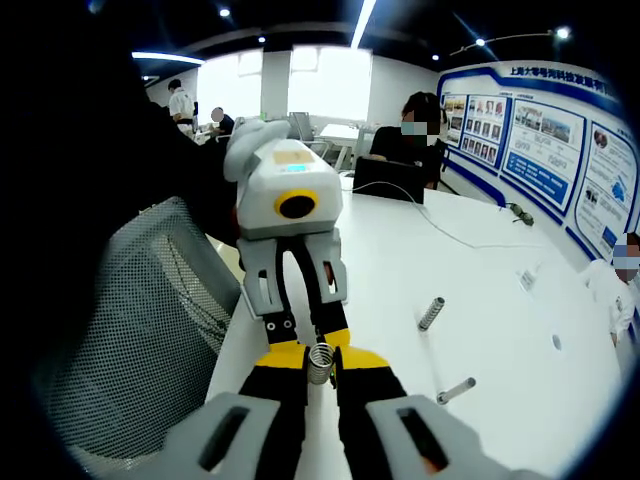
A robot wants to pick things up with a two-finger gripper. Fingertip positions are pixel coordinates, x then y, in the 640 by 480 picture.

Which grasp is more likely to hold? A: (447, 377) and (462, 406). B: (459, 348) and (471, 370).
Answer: A

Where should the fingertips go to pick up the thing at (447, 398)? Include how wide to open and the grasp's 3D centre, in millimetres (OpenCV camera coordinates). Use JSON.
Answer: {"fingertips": [[449, 379], [460, 404]], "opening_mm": 34, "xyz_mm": [138, 151, 149]}

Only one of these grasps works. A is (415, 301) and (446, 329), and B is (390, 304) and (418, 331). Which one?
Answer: A

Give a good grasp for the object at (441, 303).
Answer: [[416, 299], [445, 332]]

